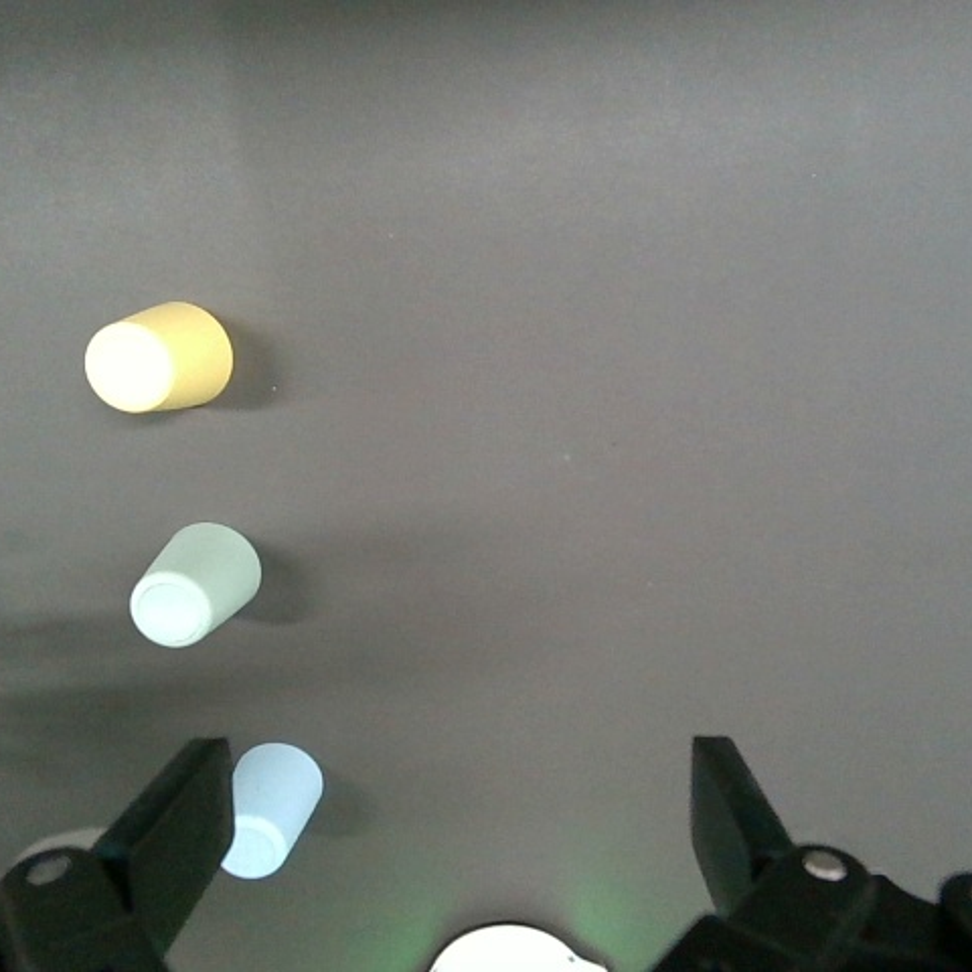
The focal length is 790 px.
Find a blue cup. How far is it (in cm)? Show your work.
Location: (272, 813)
Edges: (266, 878), (282, 744)
Size in the image = √((282 - 266)² + (878 - 744)²) = 135 px
Actual size ≈ 10.5 cm
Distance from the camera = focal length × actual size / size in the image = 790 × 10.5 / 135 = 61.4 cm
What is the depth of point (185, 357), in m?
0.510
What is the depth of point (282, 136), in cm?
53.2
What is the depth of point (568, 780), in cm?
66.8
